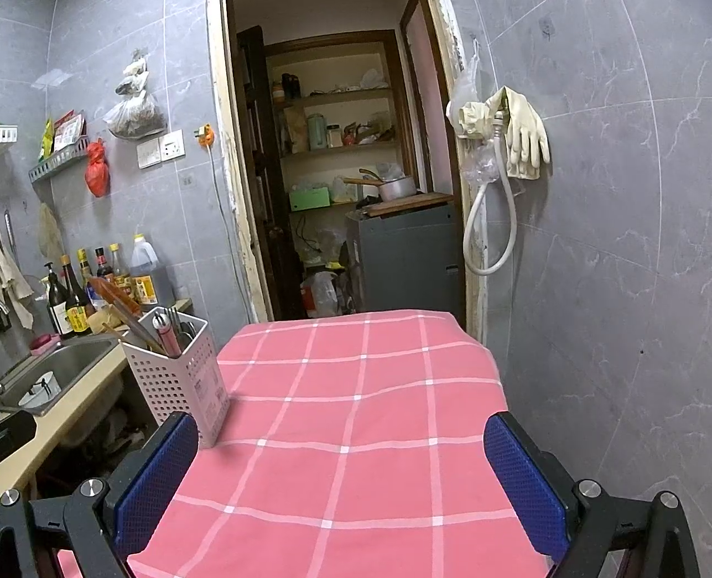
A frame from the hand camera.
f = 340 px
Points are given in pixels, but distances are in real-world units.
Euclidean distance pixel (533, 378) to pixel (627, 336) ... 47.0 centimetres.
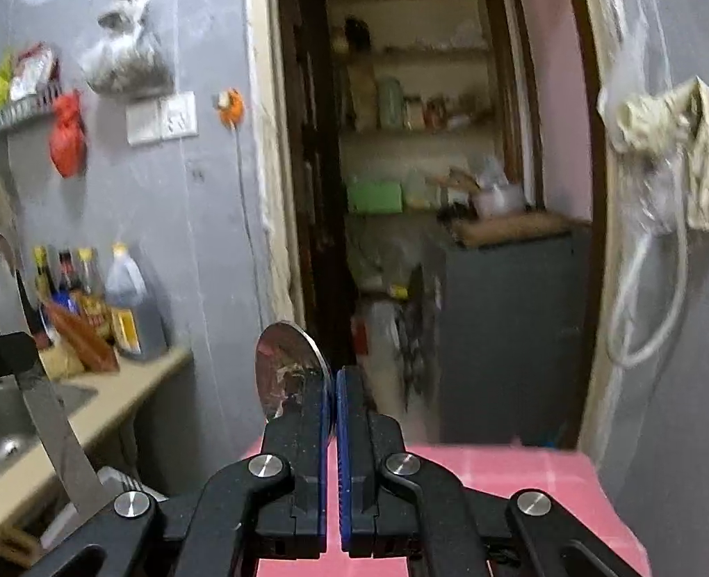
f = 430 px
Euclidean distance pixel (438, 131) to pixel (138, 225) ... 158.0 centimetres.
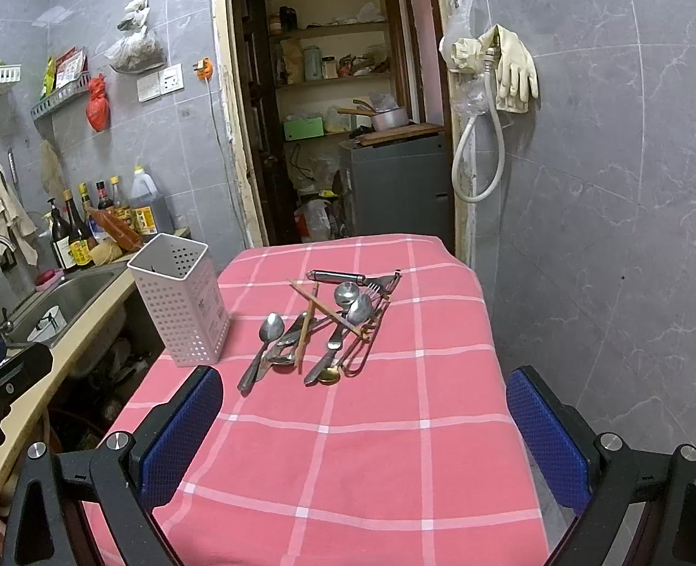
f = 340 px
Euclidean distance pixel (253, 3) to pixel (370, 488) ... 207.1 centimetres.
